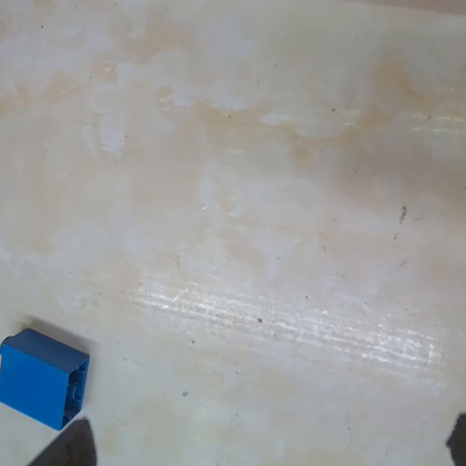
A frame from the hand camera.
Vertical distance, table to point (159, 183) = 0 mm
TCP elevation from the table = 90 mm
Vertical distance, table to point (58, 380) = 15 mm
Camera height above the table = 171 mm
